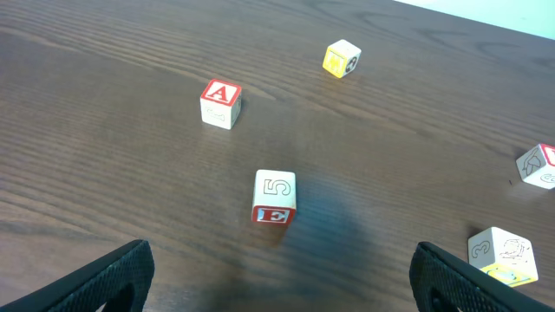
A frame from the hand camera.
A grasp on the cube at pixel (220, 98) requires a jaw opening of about 3.9 cm.
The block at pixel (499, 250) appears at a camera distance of 20.4 cm.
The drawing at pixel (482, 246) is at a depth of 21.7 cm.
